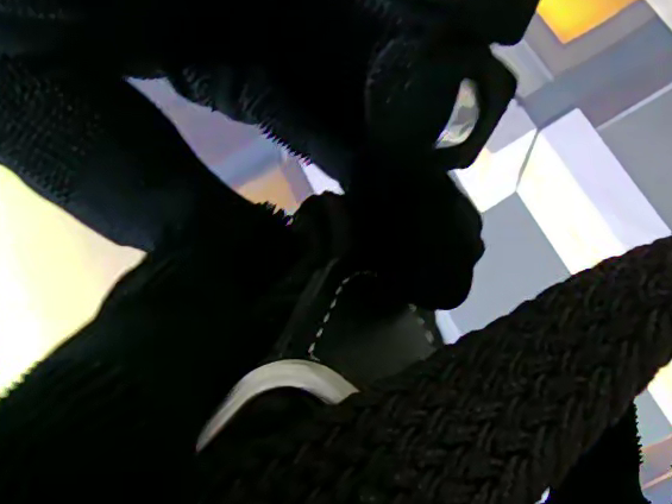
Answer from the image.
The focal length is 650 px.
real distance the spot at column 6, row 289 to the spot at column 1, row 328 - 3.8 centimeters
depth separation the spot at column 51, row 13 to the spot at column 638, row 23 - 34.7 centimeters
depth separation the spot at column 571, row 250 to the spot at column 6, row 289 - 22.8 centimeters
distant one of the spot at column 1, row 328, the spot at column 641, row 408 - the spot at column 1, row 328
